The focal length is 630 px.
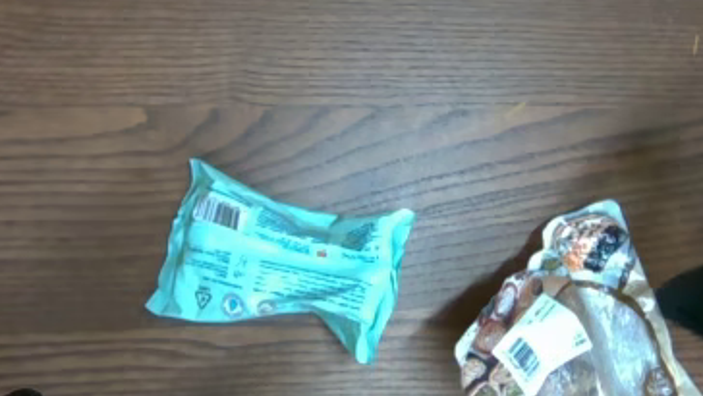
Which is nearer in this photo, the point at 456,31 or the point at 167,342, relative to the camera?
the point at 167,342

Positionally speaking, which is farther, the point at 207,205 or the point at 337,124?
the point at 337,124

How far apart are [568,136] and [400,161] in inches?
4.24

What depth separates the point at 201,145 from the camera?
0.357m

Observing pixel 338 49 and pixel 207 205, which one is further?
pixel 338 49

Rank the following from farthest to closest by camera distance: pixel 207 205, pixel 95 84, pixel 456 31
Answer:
1. pixel 456 31
2. pixel 95 84
3. pixel 207 205

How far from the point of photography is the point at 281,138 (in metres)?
0.363

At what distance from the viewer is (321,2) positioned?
373mm

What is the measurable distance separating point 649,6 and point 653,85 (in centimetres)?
5.2

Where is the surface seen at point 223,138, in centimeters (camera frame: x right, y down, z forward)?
(-7.2, -3.4, 35.9)

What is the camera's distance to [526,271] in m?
0.361

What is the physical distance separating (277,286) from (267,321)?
38mm

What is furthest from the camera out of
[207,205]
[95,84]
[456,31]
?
[456,31]

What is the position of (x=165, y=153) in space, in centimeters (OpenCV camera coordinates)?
(-10.4, -2.5, 35.4)

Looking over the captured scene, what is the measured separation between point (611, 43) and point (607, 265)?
143 mm

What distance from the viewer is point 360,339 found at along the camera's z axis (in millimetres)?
319

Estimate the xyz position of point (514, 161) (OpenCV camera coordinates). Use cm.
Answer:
(9.9, -2.2, 37.9)

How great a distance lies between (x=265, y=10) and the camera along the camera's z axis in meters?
0.368

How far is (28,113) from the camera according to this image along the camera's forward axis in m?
0.348

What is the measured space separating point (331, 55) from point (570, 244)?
18.0 centimetres

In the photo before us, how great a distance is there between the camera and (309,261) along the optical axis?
1.064ft

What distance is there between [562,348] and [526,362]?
0.022m

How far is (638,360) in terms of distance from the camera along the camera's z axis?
1.181ft
